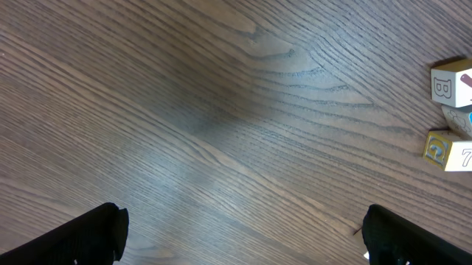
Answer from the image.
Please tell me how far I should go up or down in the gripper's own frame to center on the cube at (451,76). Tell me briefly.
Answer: Shift 29 millimetres up.
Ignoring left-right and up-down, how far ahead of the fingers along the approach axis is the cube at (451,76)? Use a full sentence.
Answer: Along the tool axis, the cube at (451,76) sits beyond the tool tip by 124 millimetres.
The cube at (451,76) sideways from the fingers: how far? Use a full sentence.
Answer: The side offset from the fingertips to the cube at (451,76) works out to 175 millimetres to the right.
